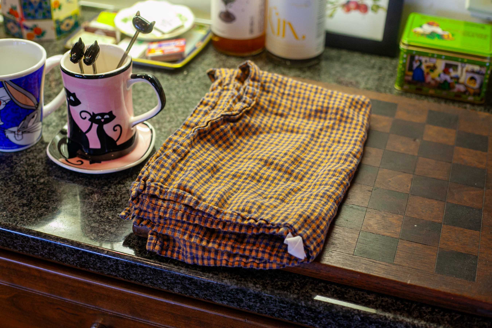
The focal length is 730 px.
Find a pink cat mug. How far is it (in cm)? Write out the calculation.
Pixel: (104, 106)
Endpoints: (94, 161), (114, 45)
Span in pixels = sqrt((114 - 94)**2 + (161 - 45)**2) = 118 px
Physical span ~ 13.5 cm
Distance = focal length * physical span / span in pixels = 730 * 13.5 / 118 = 83.5 cm
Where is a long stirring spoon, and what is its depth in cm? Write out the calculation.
Pixel: (140, 29)
Endpoints: (118, 68), (144, 18)
Span in pixels = sqrt((144 - 118)**2 + (68 - 18)**2) = 56 px
Physical span ~ 6.3 cm
Distance = focal length * physical span / span in pixels = 730 * 6.3 / 56 = 82.1 cm
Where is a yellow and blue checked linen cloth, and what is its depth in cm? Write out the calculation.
Pixel: (251, 171)
Endpoints: (146, 244), (365, 98)
Span in pixels = sqrt((365 - 146)**2 + (244 - 98)**2) = 263 px
Physical span ~ 28.8 cm
Distance = focal length * physical span / span in pixels = 730 * 28.8 / 263 = 79.9 cm
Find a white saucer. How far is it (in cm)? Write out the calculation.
Pixel: (109, 165)
Endpoints: (51, 159), (152, 147)
Span in pixels = sqrt((152 - 51)**2 + (159 - 147)**2) = 102 px
Physical span ~ 12.3 cm
Distance = focal length * physical span / span in pixels = 730 * 12.3 / 102 = 88.0 cm
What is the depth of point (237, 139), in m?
0.861
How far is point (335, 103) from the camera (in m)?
0.916
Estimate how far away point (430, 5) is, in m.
1.116
